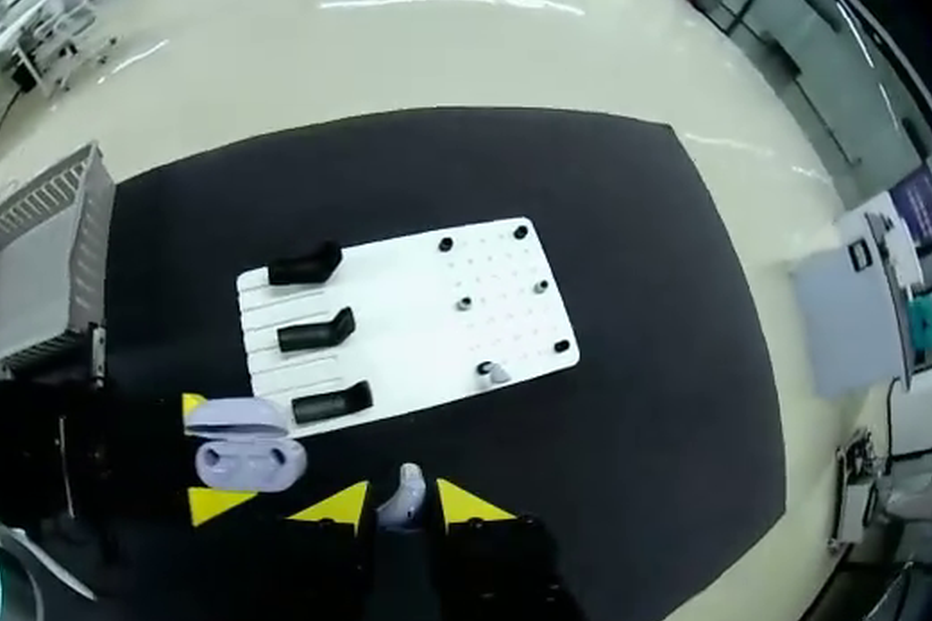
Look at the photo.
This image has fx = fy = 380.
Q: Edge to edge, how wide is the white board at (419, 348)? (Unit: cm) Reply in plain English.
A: Width-wise, the white board at (419, 348) comes in at 16.0 centimetres.
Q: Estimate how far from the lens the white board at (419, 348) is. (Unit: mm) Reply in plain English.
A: From the lens, the white board at (419, 348) is about 327 millimetres away.
